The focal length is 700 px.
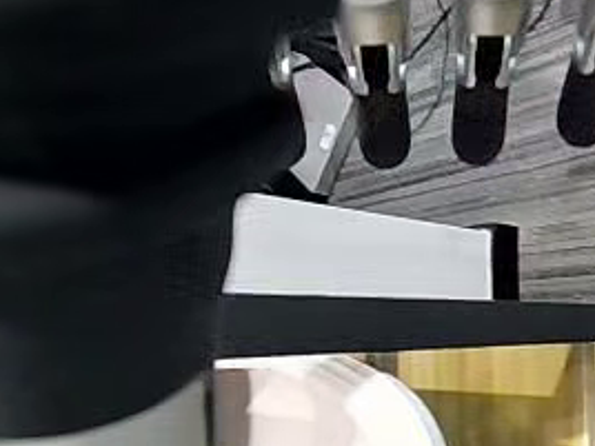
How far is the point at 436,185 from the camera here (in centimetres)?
88.8

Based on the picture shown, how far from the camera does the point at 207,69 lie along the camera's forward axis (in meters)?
0.05

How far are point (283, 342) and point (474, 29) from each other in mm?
141

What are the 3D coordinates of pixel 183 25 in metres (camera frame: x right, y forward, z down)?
(-0.008, 0.049, -0.013)

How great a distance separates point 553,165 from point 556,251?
0.10 m

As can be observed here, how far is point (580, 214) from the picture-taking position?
2.383 feet

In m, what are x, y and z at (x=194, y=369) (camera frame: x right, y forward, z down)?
(-0.009, 0.062, 0.013)

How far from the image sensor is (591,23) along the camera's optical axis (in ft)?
0.49

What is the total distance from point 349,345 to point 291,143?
0.729 feet

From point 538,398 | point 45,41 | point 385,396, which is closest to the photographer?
point 45,41

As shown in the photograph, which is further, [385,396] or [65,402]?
[385,396]

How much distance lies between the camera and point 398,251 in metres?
0.67

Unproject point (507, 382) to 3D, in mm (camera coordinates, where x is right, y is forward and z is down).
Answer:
(140, 446, 106)

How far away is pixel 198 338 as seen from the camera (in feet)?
0.20

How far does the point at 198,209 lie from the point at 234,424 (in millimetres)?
328

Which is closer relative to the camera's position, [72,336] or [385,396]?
[72,336]

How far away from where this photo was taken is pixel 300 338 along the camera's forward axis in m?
0.26

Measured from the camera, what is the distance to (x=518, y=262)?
2.557 ft

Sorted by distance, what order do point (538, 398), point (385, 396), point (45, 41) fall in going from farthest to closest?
1. point (538, 398)
2. point (385, 396)
3. point (45, 41)

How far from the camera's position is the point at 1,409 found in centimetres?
5.4
